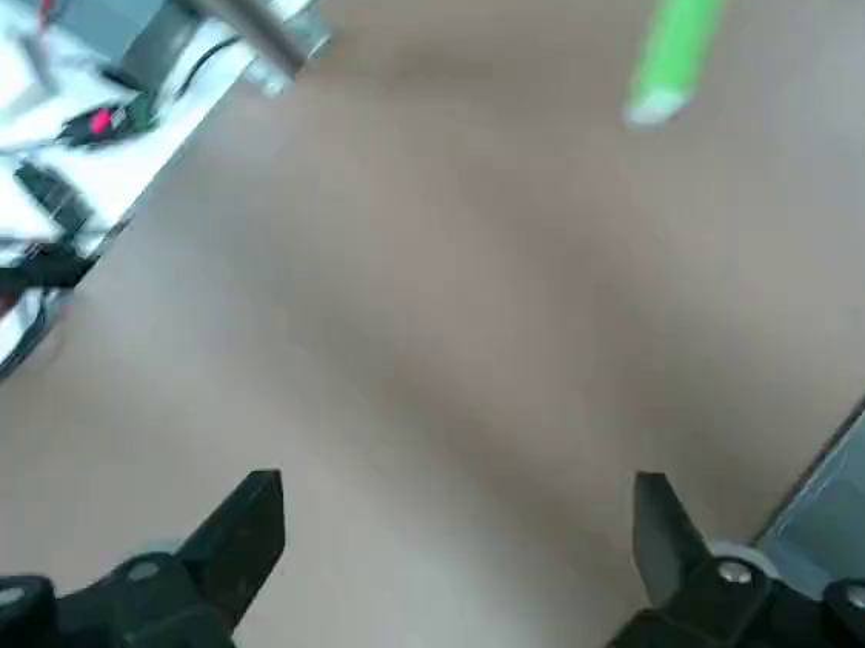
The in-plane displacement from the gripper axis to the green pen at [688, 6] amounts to 7.9 cm right and 14.7 cm up.
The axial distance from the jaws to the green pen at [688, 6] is 8.7 cm.
